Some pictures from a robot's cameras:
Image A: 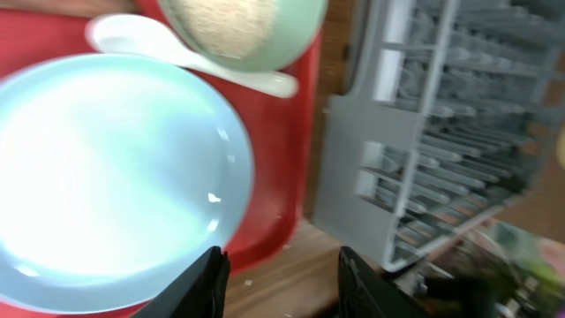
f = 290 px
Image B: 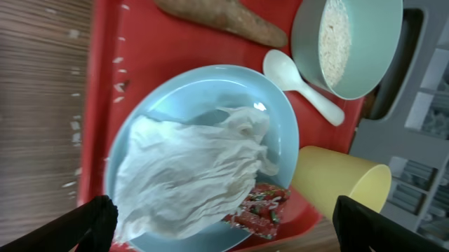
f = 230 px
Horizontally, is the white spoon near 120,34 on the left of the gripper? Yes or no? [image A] yes
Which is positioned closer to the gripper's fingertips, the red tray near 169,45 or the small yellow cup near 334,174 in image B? the red tray
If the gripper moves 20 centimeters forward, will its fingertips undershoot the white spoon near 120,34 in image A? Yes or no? no
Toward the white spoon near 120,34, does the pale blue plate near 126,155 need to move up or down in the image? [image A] up
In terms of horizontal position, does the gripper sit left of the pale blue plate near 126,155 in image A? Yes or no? no
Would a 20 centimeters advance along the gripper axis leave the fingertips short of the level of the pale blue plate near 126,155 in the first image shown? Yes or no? no
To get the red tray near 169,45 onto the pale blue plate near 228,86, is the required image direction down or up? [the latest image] down
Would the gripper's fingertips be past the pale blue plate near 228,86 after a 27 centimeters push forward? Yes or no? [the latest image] yes
